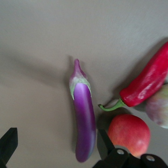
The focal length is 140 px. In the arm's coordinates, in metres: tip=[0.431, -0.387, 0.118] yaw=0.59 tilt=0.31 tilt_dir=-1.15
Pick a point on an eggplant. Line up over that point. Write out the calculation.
Eggplant: at (84, 118)
Going straight down, the gripper lands at: (64, 92)
Offset right in the picture ≈ 0.041 m
Offset up in the picture ≈ -0.039 m
Picture right, in the arm's axes = (cos(yaw), sin(yaw)) = (cos(0.59), sin(0.59)) = (0.831, 0.556)
Picture up, in the arm's axes = (-sin(yaw), cos(yaw)) = (-0.556, 0.831)
Move = offset right × picture right + offset up × picture up = 0.041 × (0.831, 0.556) + (-0.039) × (-0.556, 0.831) = (0.056, -0.010) m
New position = tip + move = (0.431, -0.387) + (0.056, -0.010) = (0.487, -0.397) m
Length of the move = √(0.056² + (-0.010)²) = 0.057 m
Lined up to begin with (within 0.02 m)? 0.057 ≥ 0.02, so no
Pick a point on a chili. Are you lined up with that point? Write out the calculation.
Chili: at (149, 82)
Going straight down, the gripper lands at: (64, 92)
Offset right in the picture ≈ 0.145 m
Offset up in the picture ≈ 0.038 m
Picture right, in the arm's axes = (cos(yaw), sin(yaw)) = (cos(0.59), sin(0.59)) = (0.831, 0.556)
Picture up, in the arm's axes = (-sin(yaw), cos(yaw)) = (-0.556, 0.831)
Move = offset right × picture right + offset up × picture up = 0.145 × (0.831, 0.556) + 0.038 × (-0.556, 0.831) = (0.099, 0.112) m
New position = tip + move = (0.431, -0.387) + (0.099, 0.112) = (0.530, -0.275) m
Length of the move = √(0.099² + 0.112²) = 0.149 m
Lined up (within 0.02 m)? 0.149 ≥ 0.02, so no
